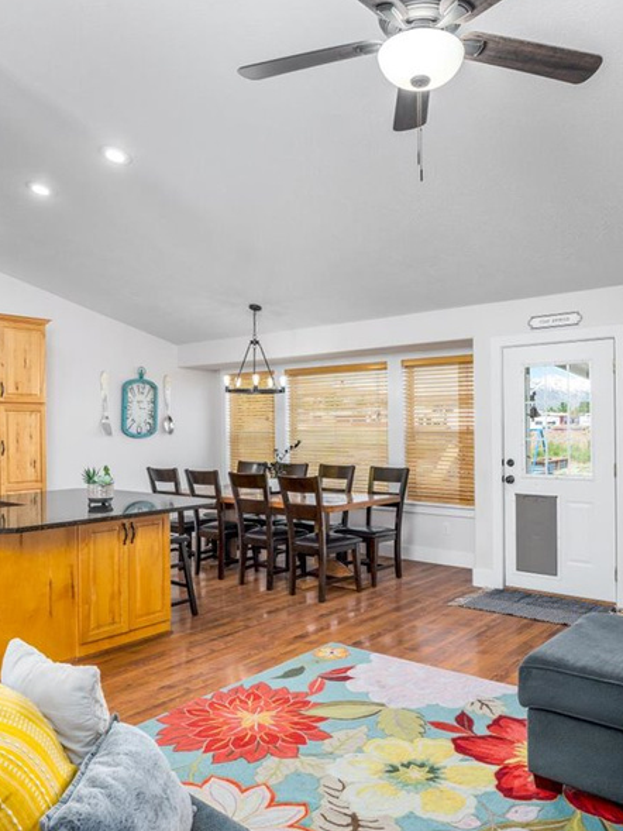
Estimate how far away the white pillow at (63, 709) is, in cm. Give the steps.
Edge pixels: (10, 639), (101, 739)
True span ≈ 28.6 cm
Span in the image = √((101 - 10)² + (739 - 639)²) = 135 px
Focal length ≈ 660 px
Depth = focal length × true span / span in the image = 660 × 28.6 / 135 = 139.8 cm
